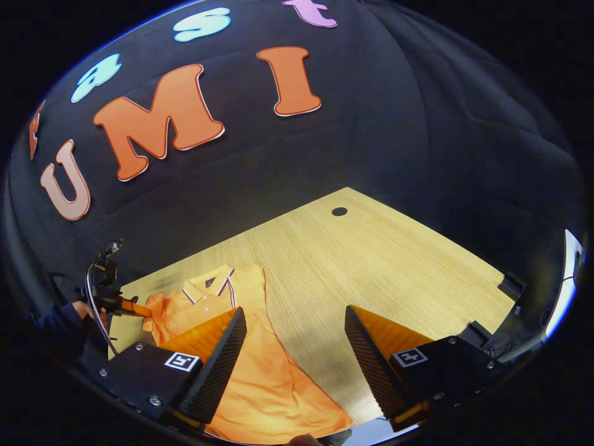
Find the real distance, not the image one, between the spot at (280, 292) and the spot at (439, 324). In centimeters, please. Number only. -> 34
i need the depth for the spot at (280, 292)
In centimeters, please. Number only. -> 41
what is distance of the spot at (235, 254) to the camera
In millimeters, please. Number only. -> 586
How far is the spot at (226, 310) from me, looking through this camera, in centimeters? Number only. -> 39
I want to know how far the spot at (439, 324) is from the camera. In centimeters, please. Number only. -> 23
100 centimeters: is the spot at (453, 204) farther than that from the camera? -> Nope.
